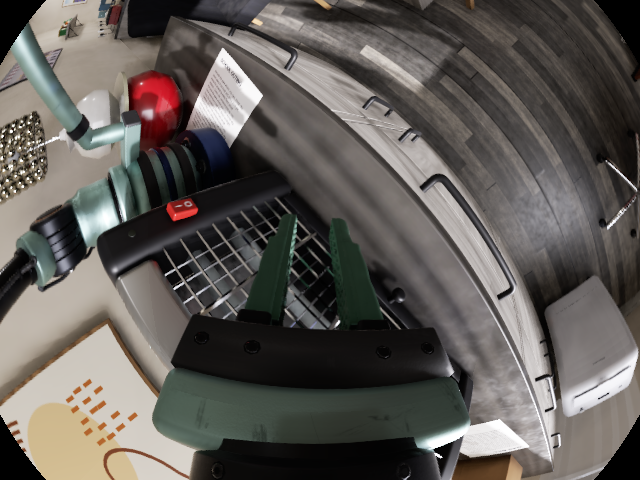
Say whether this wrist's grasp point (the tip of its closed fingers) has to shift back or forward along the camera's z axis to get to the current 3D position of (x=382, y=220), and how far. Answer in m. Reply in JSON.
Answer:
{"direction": "forward", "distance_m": 0.067}

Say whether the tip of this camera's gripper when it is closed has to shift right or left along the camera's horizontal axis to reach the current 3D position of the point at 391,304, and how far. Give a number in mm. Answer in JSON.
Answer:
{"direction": "right", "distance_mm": 91}

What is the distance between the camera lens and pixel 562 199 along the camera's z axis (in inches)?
23.37

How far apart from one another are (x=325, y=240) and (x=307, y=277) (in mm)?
80

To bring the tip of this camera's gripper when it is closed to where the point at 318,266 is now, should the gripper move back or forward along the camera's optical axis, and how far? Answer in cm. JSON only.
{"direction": "forward", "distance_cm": 13.6}

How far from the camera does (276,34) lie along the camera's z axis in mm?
1007

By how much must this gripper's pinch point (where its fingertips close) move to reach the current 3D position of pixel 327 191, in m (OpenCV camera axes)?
(0.014, -0.047, 0.089)

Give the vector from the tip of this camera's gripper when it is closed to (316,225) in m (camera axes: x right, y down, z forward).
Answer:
(0.001, -0.006, 0.092)

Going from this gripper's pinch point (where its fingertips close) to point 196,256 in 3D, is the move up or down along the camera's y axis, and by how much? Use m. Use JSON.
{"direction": "down", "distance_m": 0.026}

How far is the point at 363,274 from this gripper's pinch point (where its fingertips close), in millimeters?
73

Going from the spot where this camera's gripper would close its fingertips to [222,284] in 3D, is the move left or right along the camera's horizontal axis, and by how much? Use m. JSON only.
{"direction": "left", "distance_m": 0.088}

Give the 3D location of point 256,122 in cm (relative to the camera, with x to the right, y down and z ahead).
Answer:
(-8.9, -16.5, 26.9)

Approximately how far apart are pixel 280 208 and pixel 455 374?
343mm

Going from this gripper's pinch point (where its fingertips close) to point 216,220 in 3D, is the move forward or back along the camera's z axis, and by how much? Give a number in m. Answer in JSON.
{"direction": "forward", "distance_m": 0.022}

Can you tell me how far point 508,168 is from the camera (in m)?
0.735

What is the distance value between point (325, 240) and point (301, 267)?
0.079 metres

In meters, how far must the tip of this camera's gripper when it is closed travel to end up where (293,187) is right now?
0.132

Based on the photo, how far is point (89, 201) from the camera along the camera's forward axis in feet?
0.558

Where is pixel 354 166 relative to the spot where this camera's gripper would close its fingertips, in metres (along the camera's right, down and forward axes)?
(0.042, -0.069, 0.058)

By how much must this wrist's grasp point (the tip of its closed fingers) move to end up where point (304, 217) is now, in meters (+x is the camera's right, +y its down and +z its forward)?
(-0.013, -0.016, 0.090)
